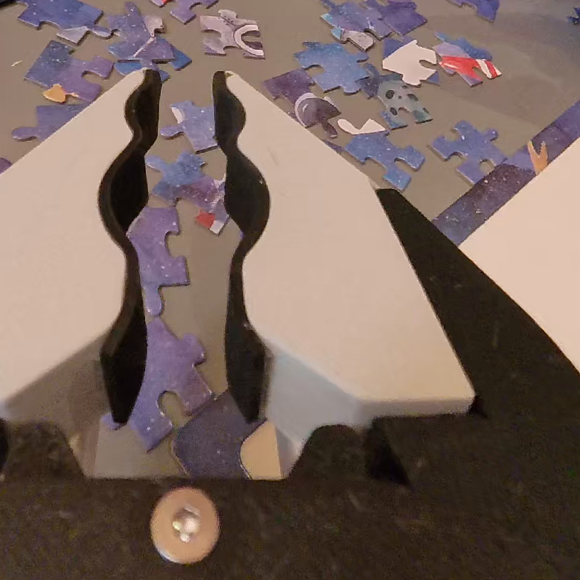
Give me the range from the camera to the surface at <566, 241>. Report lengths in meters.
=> 0.277 m
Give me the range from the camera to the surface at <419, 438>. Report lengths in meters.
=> 0.070 m
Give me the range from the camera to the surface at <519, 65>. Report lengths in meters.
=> 0.328 m
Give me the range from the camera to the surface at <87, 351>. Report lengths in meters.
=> 0.070 m
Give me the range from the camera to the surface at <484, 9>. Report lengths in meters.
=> 0.341 m
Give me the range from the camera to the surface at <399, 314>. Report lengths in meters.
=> 0.081 m
